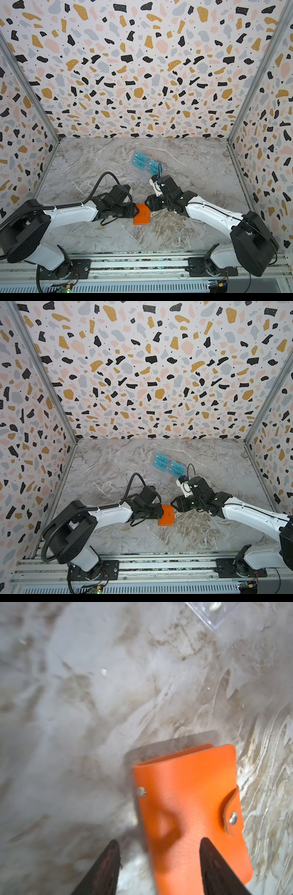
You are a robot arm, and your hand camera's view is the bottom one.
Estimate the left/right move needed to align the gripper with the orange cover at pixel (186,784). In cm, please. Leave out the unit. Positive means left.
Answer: -1.8
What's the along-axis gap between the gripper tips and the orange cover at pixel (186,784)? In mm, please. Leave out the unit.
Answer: 22
